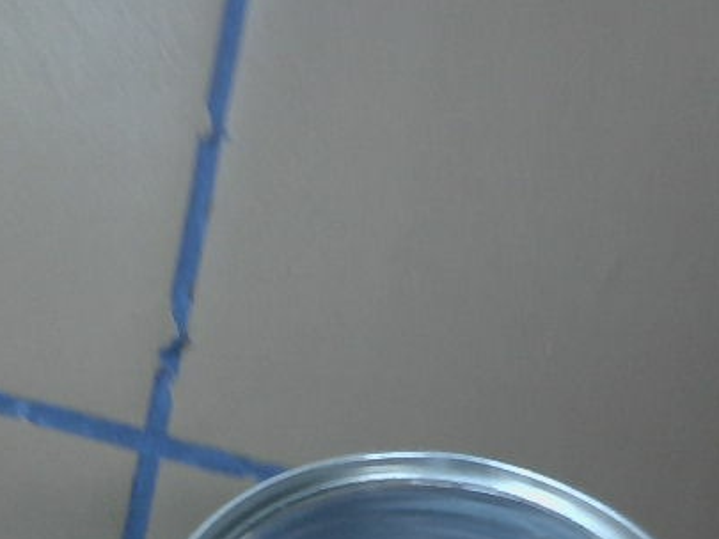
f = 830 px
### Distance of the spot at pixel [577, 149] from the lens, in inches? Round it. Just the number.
12

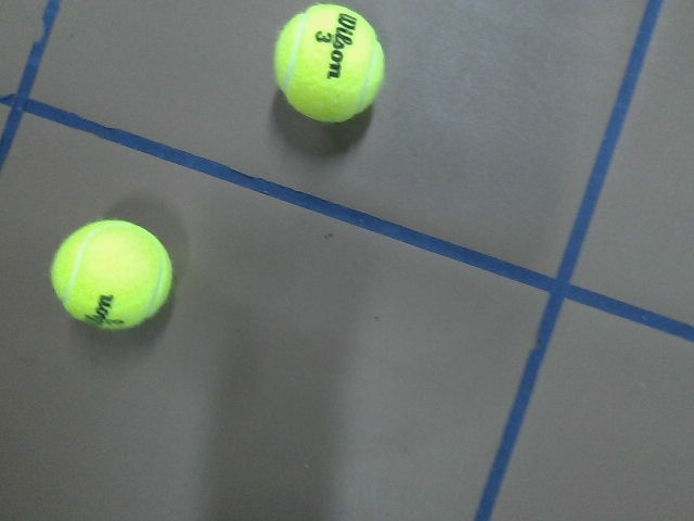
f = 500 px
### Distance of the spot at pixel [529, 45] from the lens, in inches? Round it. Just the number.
14

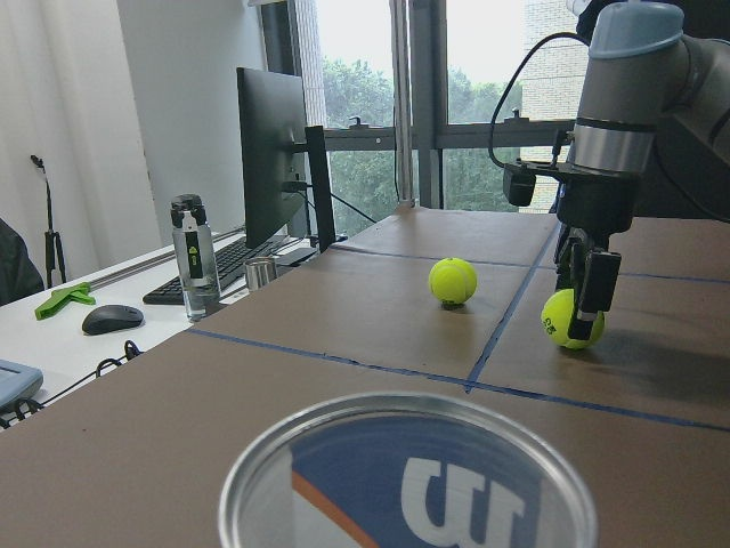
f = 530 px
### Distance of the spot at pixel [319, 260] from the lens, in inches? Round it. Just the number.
40

